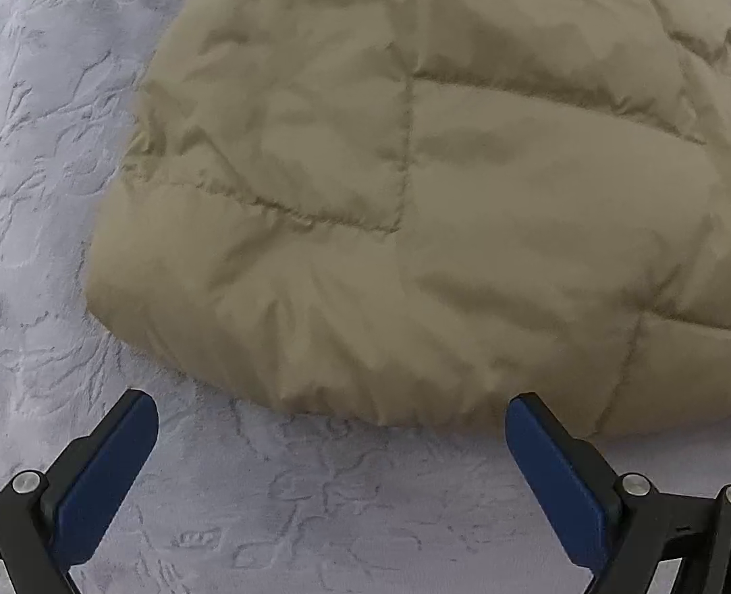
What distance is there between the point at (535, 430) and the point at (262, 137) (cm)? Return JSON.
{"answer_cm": 12.5}
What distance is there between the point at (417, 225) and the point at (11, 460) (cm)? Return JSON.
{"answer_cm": 21.6}
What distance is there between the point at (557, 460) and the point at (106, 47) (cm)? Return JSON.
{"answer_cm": 28.1}
